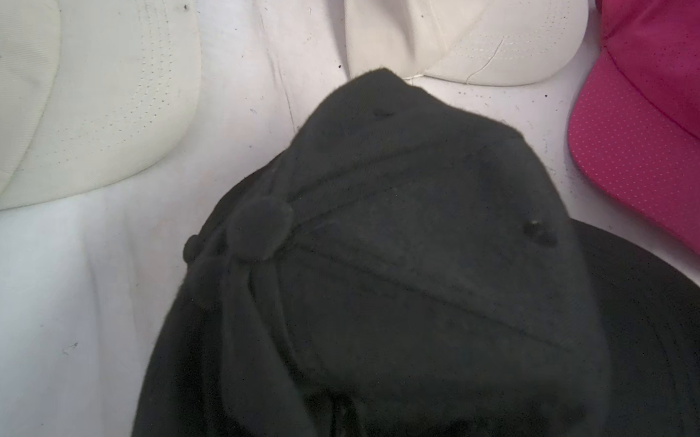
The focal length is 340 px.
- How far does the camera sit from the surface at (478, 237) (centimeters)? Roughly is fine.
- Roughly 10cm from the viewpoint.
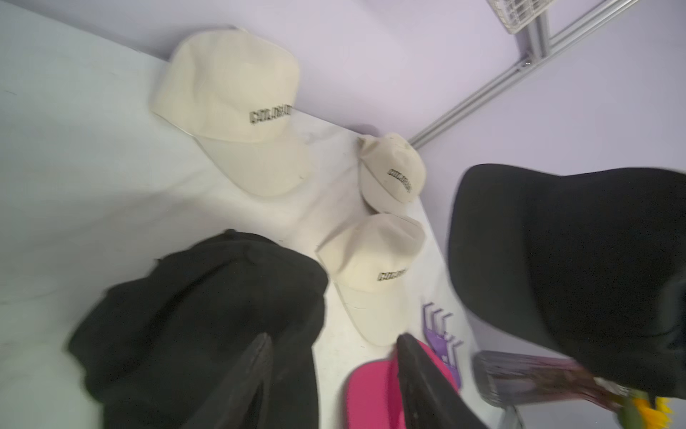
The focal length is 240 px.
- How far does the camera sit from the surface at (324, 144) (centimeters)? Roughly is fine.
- Roughly 50cm from the viewpoint.
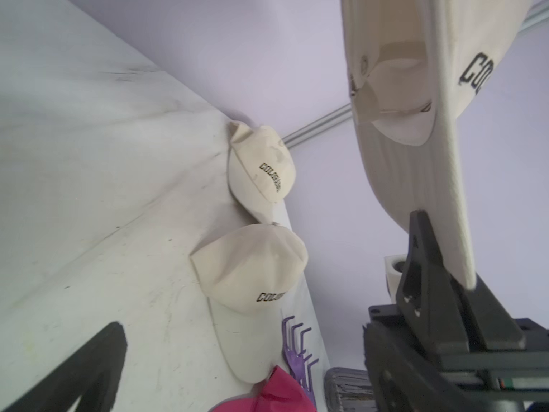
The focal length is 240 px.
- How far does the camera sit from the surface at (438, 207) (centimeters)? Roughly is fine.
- Roughly 16cm from the viewpoint.
